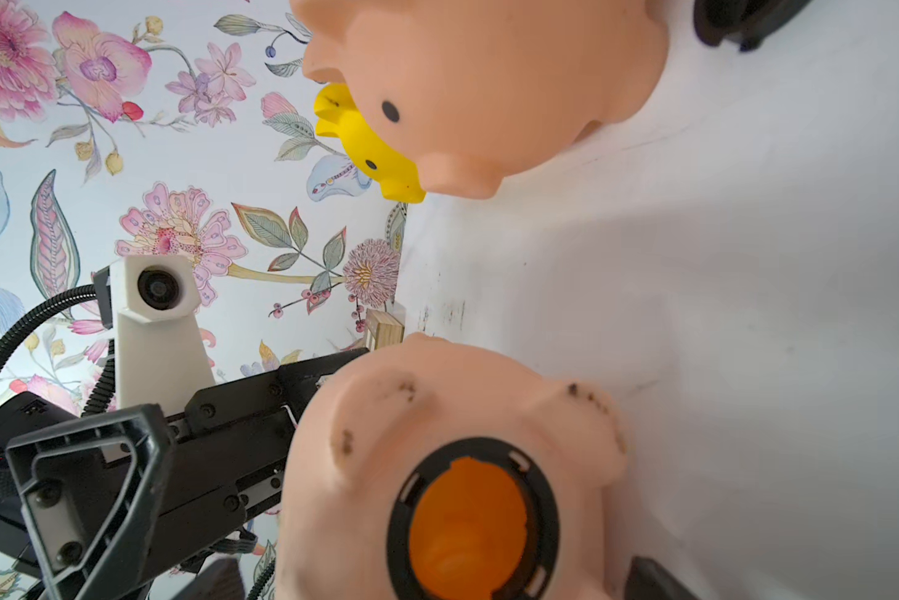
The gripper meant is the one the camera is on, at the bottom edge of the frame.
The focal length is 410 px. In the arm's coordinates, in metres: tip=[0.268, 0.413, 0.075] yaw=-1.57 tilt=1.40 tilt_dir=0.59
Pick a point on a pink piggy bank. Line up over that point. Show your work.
Pink piggy bank: at (482, 79)
Where the gripper would land: (432, 586)
Offset right in the image: about 0.044 m
Offset up in the image: about 0.114 m
Image right, in the arm's axes = (cos(yaw), sin(yaw)) = (cos(-1.57), sin(-1.57)) = (0.001, -1.000)
Image up, in the arm's axes = (-sin(yaw), cos(yaw)) = (1.000, 0.001)
Move = offset right * image right + offset up * image up = 0.044 * (0.001, -1.000) + 0.114 * (1.000, 0.001) = (0.114, -0.044) m
Target = tip + move = (0.268, 0.413) + (0.114, -0.044) = (0.382, 0.369) m
Length of the move = sqrt(0.114^2 + (-0.044)^2) = 0.122 m
Lined up before moving (within 0.02 m)? 0.122 >= 0.02, so no
